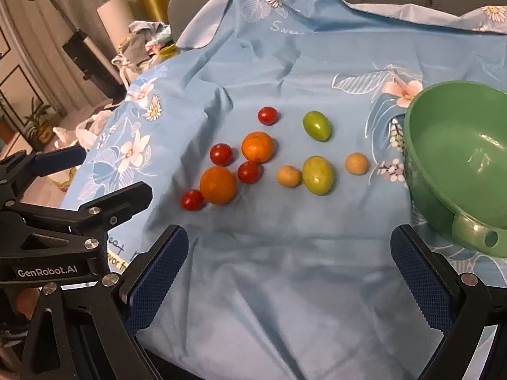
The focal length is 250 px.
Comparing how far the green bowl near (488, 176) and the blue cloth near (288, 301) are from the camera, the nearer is the blue cloth.
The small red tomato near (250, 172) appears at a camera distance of 30.0 cm.
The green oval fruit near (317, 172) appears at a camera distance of 26.9 cm.
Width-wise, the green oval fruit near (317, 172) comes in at 3.5 cm.
